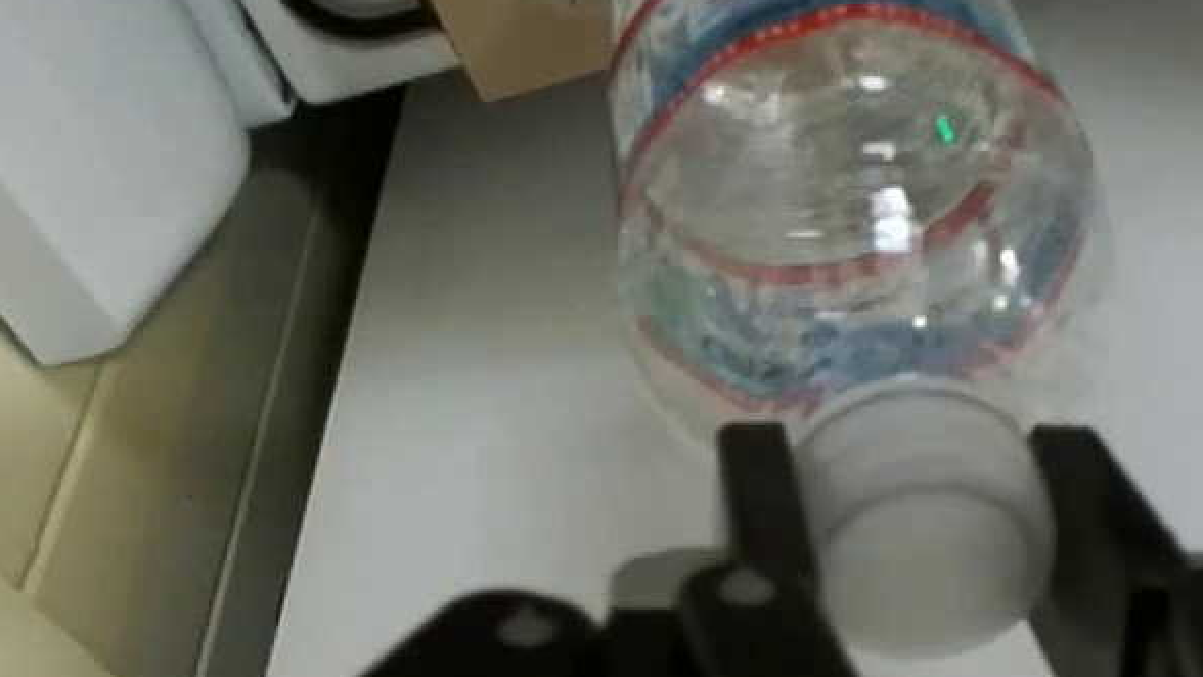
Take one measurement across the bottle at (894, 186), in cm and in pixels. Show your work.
Actual span ≈ 6.1 cm
Edge pixels: (621, 200), (1093, 177)
Apparent span = √((1093 − 621)² + (200 − 177)²) = 473 px
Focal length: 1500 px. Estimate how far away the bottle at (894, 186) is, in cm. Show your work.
Distance from the camera = focal length × actual span / apparent span = 1500 × 6.1 / 473 = 19.3 cm
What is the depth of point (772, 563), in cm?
13.1
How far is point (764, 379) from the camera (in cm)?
18.8
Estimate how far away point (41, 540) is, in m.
0.442
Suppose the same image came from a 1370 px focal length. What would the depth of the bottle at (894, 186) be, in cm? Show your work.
Distance from the camera = focal length × actual span / apparent span = 1370 × 6.1 / 473 = 17.7 cm
